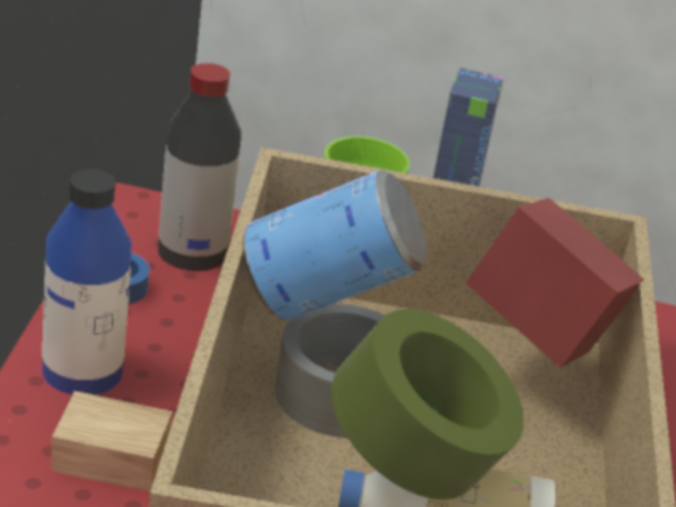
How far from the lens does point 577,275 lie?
1.07 metres

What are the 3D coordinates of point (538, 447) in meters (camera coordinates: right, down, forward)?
(0.146, 0.141, 1.113)

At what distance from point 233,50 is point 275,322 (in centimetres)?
50.3

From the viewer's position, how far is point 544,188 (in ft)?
5.37

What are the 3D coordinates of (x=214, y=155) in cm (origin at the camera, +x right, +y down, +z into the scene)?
(-9.5, -7.5, 118.7)

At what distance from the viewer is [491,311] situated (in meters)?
1.23

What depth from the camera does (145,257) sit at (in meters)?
1.25

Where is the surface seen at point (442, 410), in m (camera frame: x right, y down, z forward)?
(0.068, 0.103, 1.003)

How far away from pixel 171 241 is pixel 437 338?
0.33m

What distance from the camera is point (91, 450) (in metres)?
1.01

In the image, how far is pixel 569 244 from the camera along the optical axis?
1084 mm

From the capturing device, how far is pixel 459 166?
1193 millimetres

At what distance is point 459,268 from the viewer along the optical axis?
1.21 metres

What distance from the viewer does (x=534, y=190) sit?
1.64 m
